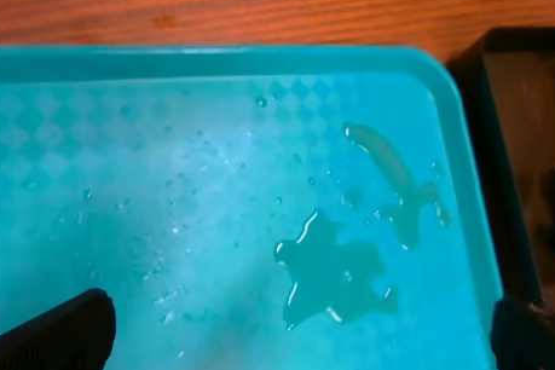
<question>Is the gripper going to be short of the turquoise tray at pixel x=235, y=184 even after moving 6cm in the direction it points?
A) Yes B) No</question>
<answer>A</answer>
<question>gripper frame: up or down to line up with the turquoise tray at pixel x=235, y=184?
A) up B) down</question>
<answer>B</answer>
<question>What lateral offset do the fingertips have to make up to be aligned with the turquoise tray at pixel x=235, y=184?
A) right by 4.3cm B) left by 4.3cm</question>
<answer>B</answer>
